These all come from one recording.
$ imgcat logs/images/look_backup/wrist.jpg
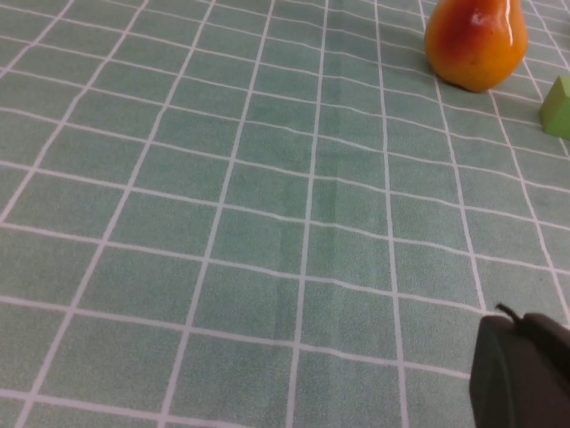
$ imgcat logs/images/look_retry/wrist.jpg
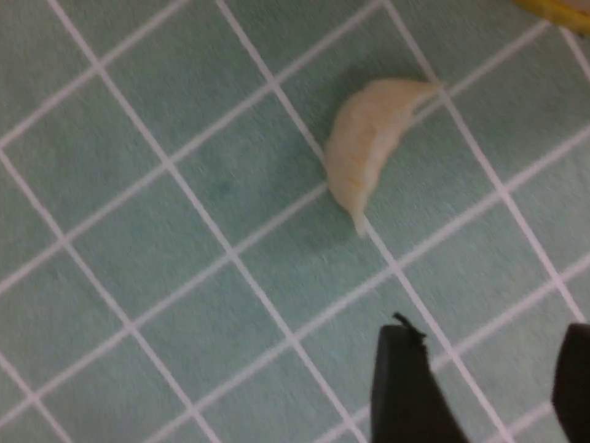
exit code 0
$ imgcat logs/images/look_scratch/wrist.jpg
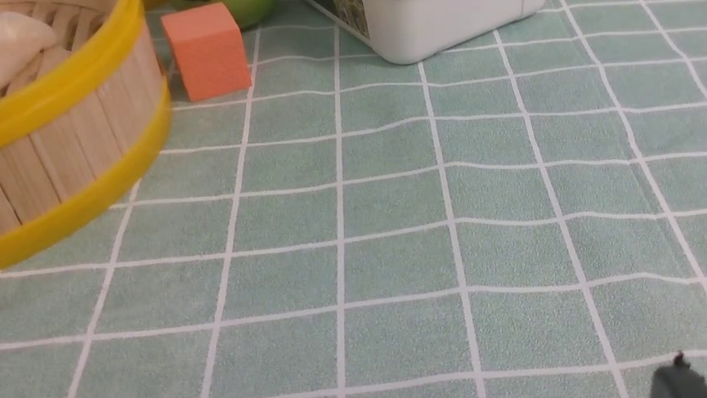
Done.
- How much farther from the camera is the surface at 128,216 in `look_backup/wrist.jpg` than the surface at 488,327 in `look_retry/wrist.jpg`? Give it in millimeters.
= 50
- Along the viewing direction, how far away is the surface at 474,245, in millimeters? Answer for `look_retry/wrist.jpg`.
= 216
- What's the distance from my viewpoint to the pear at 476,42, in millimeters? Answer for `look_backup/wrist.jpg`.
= 395
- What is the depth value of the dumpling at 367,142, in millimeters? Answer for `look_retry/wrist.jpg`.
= 191
